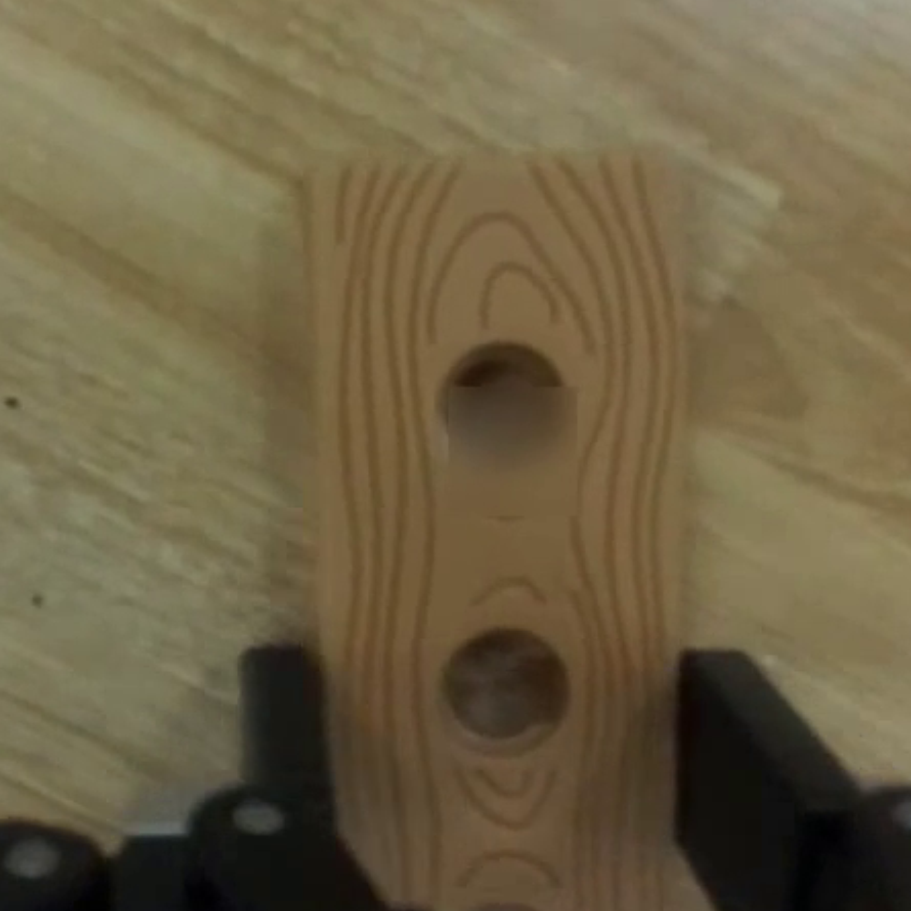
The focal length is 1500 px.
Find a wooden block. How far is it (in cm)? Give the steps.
Location: (504, 525)
Edge pixels: (492, 161), (508, 904)
Apparent size = √((508 − 492)² + (904 − 161)²) = 743 px
Physical size ≈ 7.9 cm
Distance from the camera = focal length × physical size / apparent size = 1500 × 7.9 / 743 = 15.9 cm
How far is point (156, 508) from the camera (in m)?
0.16
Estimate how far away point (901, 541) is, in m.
0.17
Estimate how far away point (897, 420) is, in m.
0.17
